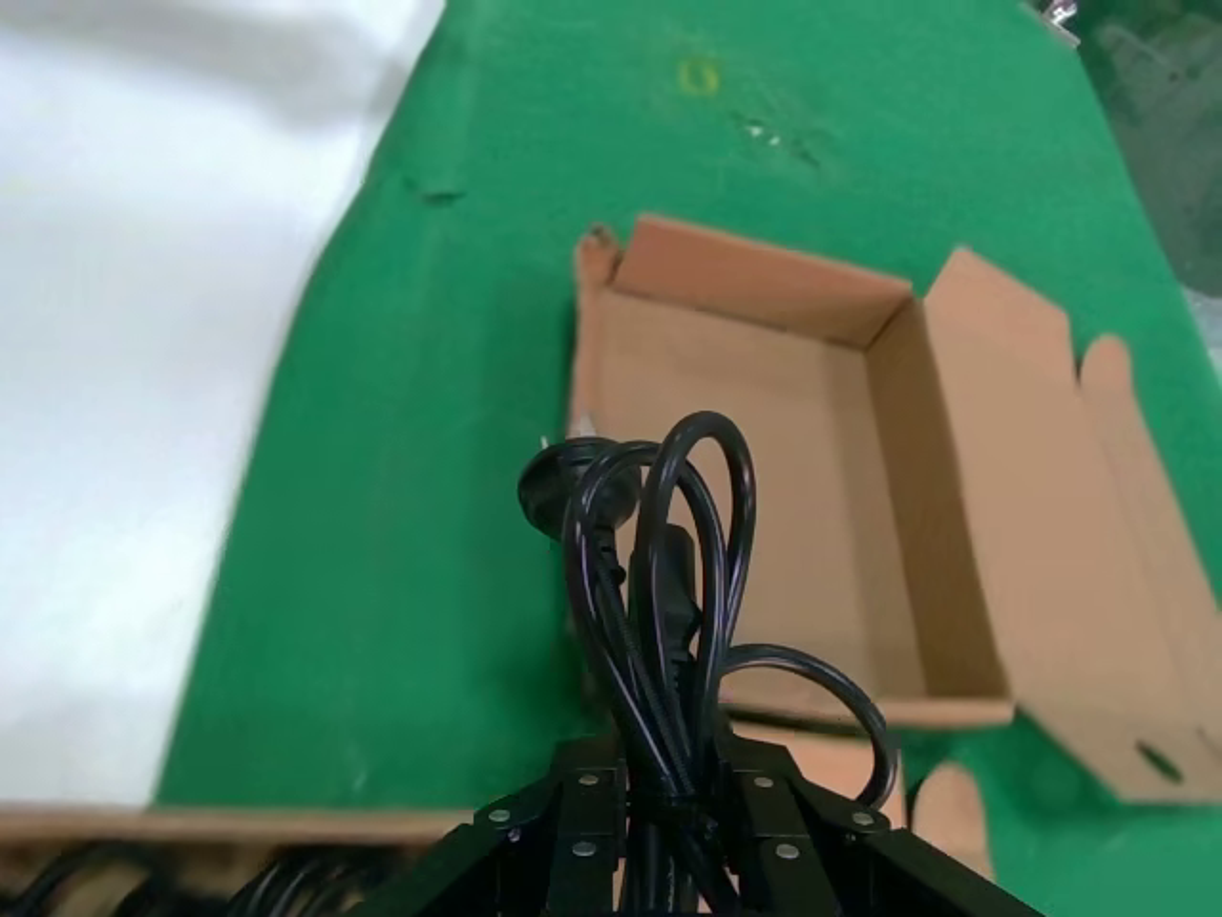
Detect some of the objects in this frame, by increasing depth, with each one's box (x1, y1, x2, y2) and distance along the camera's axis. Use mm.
open cardboard box: [571, 218, 1222, 802], 379 mm
white sheet: [0, 0, 443, 804], 397 mm

